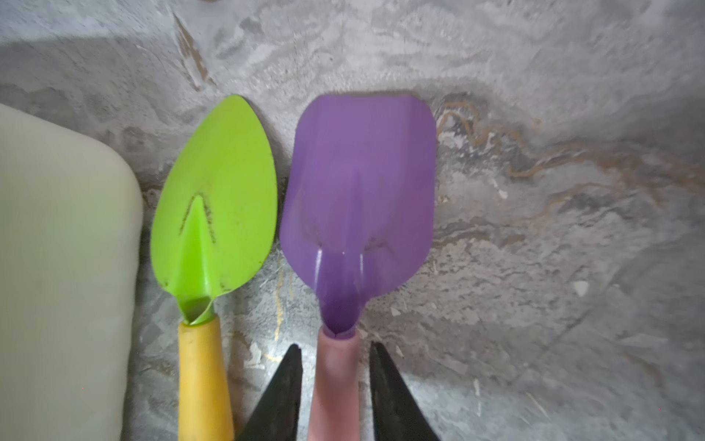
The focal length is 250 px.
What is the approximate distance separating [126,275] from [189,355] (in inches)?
2.48

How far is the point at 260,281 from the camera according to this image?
0.134m

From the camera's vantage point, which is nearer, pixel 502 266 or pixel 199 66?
pixel 502 266

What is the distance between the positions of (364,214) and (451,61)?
0.273 ft

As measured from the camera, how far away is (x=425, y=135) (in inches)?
4.28

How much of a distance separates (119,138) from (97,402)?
0.462 feet

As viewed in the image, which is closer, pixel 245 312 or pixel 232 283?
pixel 232 283

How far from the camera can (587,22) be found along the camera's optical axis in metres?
0.105

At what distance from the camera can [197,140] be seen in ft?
0.435

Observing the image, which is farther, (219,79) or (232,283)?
(219,79)

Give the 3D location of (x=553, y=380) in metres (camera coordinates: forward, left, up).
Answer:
(0.104, -0.091, -0.064)

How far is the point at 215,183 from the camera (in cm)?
11.8

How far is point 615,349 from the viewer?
10.0cm

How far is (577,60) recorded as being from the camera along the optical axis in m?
0.106

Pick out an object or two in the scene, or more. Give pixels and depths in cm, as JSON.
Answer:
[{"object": "purple square-bladed shovel", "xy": [358, 182], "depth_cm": 10.1}, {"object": "yellow handle", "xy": [202, 379], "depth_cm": 10.9}]

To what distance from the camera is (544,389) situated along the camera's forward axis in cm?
10.5

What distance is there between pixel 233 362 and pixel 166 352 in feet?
0.146

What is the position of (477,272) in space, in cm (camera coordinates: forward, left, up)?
(11.2, -6.3, -2.3)
